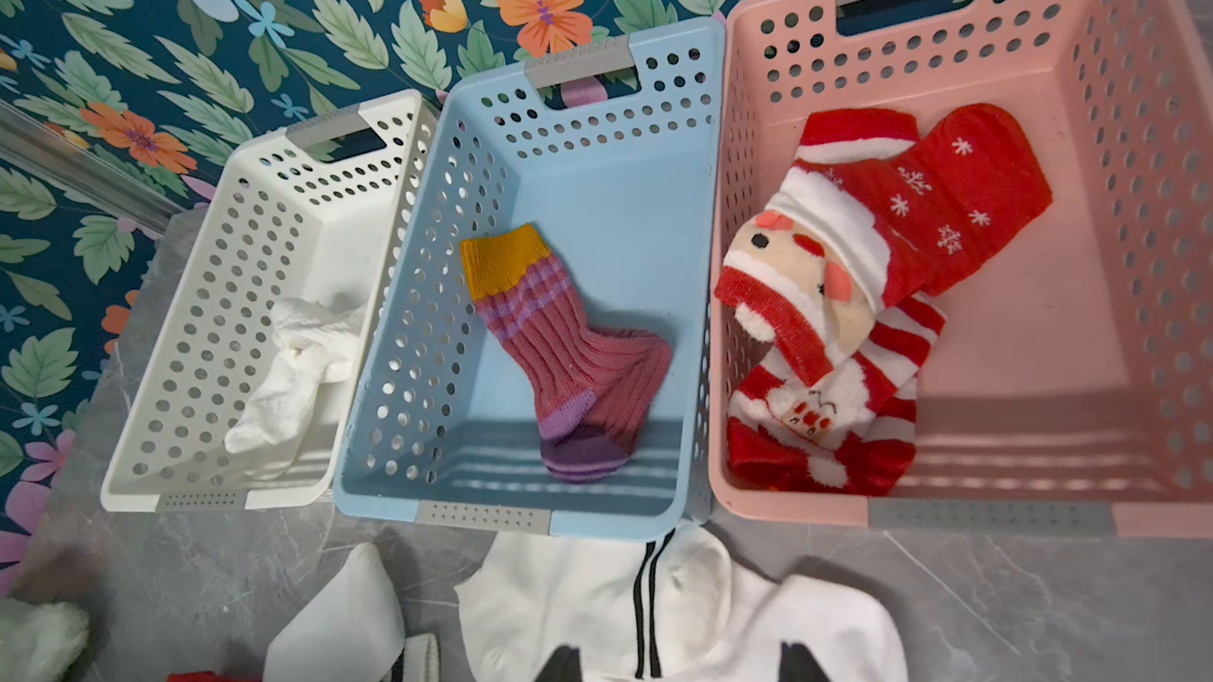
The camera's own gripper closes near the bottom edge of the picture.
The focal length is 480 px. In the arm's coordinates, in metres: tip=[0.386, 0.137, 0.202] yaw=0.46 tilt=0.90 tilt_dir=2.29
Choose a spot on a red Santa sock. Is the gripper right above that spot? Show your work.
Red Santa sock: at (823, 438)
Spot straight below the gripper: (776, 636)
Error right in the image: about 0.035 m
Error up in the image: about 0.090 m
Image right, in the arm's axes = (cos(yaw), sin(yaw)) = (cos(0.46), sin(0.46)) = (0.896, 0.444)
Image up, in the arm's axes = (-sin(yaw), cos(yaw)) = (-0.444, 0.896)
Move = error right * image right + error up * image up = 0.035 * (0.896, 0.444) + 0.090 * (-0.444, 0.896) = (-0.009, 0.096) m
Target = tip + move = (0.386, 0.137) + (-0.009, 0.096) = (0.377, 0.233) m
Distance to move = sqrt((-0.009)^2 + 0.096^2) = 0.096 m
Lined up (within 0.02 m)? 0.096 >= 0.02, so no
